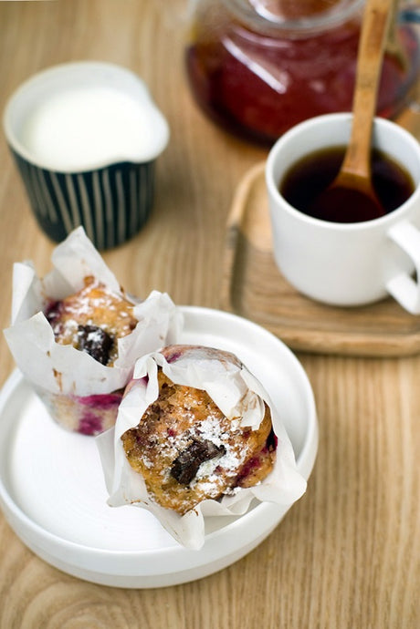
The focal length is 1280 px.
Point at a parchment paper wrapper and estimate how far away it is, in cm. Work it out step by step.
Location: (232, 404)
Endpoints: (130, 384), (288, 506)
Size in the image = sqrt((288 - 130)^2 + (506 - 384)^2) = 200 px
True size: about 8.7 cm
Distance from the camera = focal length * true size / size in the image = 1280 * 8.7 / 200 = 55.7 cm
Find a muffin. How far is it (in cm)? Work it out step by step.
Location: (196, 442)
Endpoints: (121, 402), (299, 497)
Size in the image = sqrt((299 - 121)^2 + (497 - 402)^2) = 202 px
True size: about 8.8 cm
Distance from the camera = focal length * true size / size in the image = 1280 * 8.8 / 202 = 55.8 cm
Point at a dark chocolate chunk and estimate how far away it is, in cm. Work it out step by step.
Location: (194, 459)
Endpoints: (173, 476), (213, 443)
Size in the image = sqrt((213 - 173)^2 + (476 - 443)^2) = 52 px
True size: about 2.3 cm
Distance from the camera = focal length * true size / size in the image = 1280 * 2.3 / 52 = 56.6 cm
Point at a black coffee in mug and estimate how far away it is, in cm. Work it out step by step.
Location: (346, 201)
Endpoints: (279, 184), (414, 187)
Size in the image = sqrt((414 - 279)^2 + (187 - 184)^2) = 135 px
True size: about 7.3 cm
Distance from the camera = focal length * true size / size in the image = 1280 * 7.3 / 135 = 69.2 cm
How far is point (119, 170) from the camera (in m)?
0.706
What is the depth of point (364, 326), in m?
0.690
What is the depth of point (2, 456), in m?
0.622
